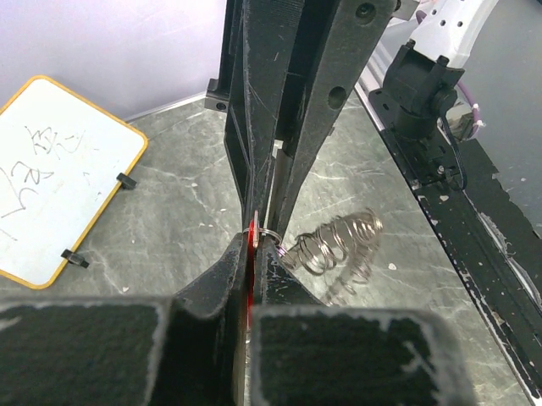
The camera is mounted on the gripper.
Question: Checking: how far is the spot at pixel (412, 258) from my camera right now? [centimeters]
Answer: 44.1

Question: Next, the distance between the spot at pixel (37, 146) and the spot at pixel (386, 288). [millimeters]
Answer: 568

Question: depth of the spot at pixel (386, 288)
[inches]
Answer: 16.9

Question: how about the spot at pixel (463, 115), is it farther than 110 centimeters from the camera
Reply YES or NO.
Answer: NO

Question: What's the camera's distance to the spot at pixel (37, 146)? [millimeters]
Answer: 524

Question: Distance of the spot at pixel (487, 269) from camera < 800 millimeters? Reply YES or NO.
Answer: YES

